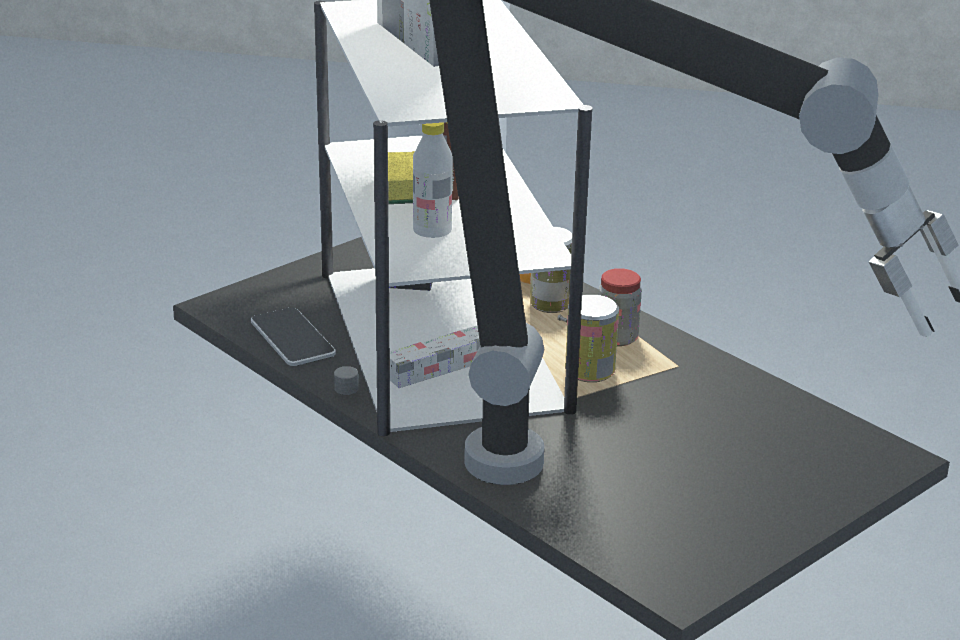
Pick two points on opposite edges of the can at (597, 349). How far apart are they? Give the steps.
Actual size ≈ 12.4 cm
Edge pixels: (596, 381), (601, 296)
Size in pixels = sqrt((601 - 596)^2 + (381 - 296)^2) = 85 px
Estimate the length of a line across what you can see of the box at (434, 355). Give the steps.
Actual size ≈ 5.6 cm
Edge pixels: (429, 339), (440, 375)
Size in pixels = sqrt((440 - 429)^2 + (375 - 339)^2) = 38 px
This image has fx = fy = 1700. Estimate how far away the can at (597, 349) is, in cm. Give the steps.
Depth = focal length * actual size / size in pixels = 1700 * 12.4 / 85 = 248.0 cm
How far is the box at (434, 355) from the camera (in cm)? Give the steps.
Depth = focal length * actual size / size in pixels = 1700 * 5.6 / 38 = 250.5 cm
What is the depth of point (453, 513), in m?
3.49
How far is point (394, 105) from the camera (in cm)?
218.5
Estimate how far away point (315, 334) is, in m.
2.58
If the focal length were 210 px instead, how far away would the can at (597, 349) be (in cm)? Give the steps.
Depth = focal length * actual size / size in pixels = 210 * 12.4 / 85 = 30.6 cm
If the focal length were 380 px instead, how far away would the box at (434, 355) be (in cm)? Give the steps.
Depth = focal length * actual size / size in pixels = 380 * 5.6 / 38 = 56.0 cm
